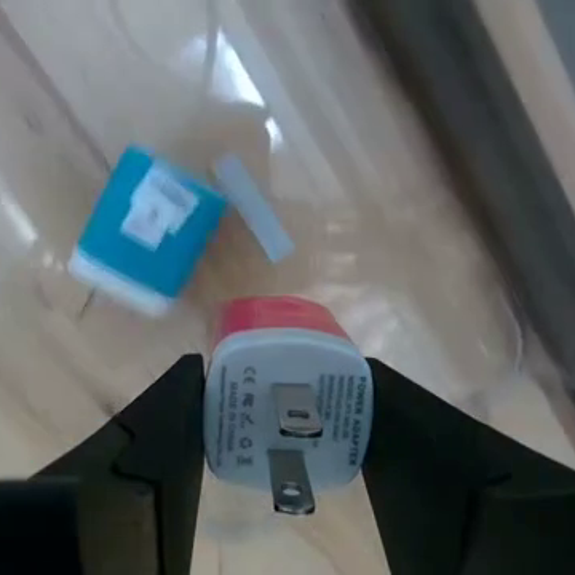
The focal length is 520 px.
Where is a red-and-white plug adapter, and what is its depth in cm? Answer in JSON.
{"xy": [283, 411], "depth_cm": 8.5}
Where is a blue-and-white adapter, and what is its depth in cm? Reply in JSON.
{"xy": [146, 229], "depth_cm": 13.8}
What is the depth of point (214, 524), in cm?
20.4
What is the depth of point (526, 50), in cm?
15.8
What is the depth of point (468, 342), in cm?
18.6
